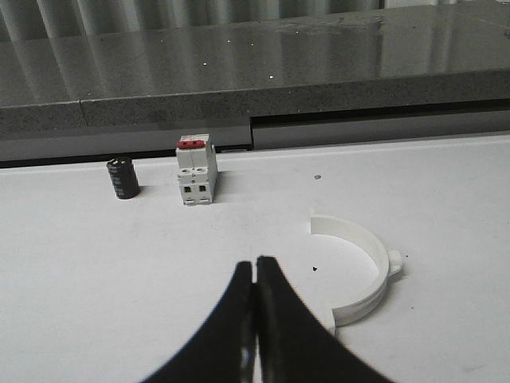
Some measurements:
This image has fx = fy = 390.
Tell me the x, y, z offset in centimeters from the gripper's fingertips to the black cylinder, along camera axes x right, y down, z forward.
(-16.1, -4.7, 36.0)
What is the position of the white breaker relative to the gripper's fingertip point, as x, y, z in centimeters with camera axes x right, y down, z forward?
(-6.8, -6.7, 33.4)
